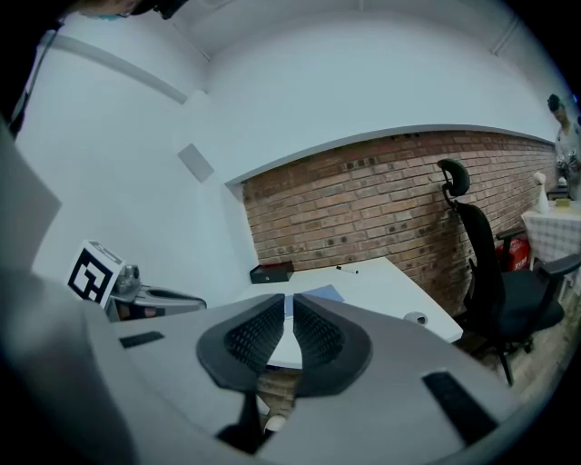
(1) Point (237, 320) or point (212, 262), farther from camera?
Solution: point (212, 262)
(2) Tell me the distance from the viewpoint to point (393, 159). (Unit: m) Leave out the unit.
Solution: 0.643
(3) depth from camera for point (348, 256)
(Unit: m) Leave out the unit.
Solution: 0.770
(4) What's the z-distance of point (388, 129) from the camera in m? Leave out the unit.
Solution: 0.524
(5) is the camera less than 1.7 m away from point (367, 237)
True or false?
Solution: True.
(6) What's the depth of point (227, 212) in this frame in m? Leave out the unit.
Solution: 0.782
